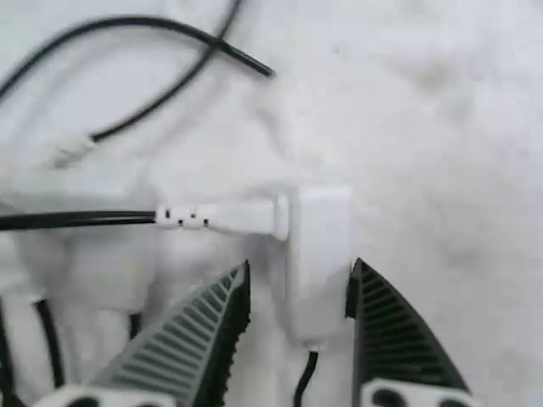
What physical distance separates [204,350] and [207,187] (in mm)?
73

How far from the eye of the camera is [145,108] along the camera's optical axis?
0.144 meters

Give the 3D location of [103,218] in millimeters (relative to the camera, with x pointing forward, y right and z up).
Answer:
(117, -51, -4)

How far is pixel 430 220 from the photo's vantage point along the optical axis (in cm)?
14.0

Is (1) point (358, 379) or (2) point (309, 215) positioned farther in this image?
(2) point (309, 215)

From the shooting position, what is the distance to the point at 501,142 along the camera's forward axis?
133mm

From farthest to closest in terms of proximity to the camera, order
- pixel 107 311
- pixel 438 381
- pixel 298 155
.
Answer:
1. pixel 107 311
2. pixel 298 155
3. pixel 438 381

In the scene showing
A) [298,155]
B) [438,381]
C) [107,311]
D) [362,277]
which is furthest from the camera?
[107,311]

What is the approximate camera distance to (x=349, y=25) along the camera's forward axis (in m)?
0.133

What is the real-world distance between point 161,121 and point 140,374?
9.6 centimetres

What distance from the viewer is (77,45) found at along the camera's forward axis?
0.146 m

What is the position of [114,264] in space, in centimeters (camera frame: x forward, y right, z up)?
(12.6, -5.2, -2.0)

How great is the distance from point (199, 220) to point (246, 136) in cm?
4.1

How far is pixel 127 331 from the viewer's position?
16.3 cm

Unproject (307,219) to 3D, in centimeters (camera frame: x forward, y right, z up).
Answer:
(11.8, 1.1, -0.5)

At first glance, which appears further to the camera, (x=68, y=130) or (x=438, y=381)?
(x=68, y=130)

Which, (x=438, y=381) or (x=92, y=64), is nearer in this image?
(x=438, y=381)

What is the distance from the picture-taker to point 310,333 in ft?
0.411

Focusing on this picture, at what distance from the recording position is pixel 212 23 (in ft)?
0.453

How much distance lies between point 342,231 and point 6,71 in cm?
14.5

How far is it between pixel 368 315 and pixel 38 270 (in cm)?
11.9

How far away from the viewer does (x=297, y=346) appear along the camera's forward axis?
0.154m
